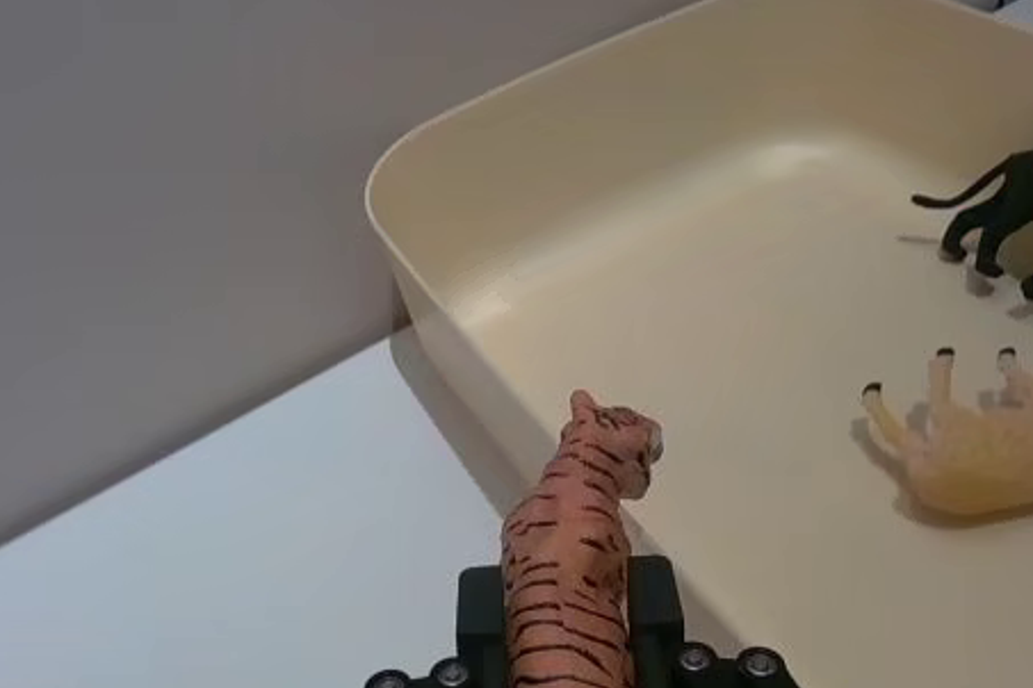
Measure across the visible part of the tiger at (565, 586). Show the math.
Real span ≈ 2.2 cm
Edge pixels: (505, 584), (628, 590)
Apparent span = √((628 - 505)² + (590 - 584)²) = 123 px
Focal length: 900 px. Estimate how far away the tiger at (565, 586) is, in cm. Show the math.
Depth = focal length × real span / apparent span = 900 × 2.2 / 123 = 16.1 cm
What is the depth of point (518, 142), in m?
0.361
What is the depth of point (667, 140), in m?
0.398
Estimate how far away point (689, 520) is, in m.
0.298
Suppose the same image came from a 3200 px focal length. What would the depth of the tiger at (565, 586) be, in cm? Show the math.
Depth = focal length × real span / apparent span = 3200 × 2.2 / 123 = 57.2 cm
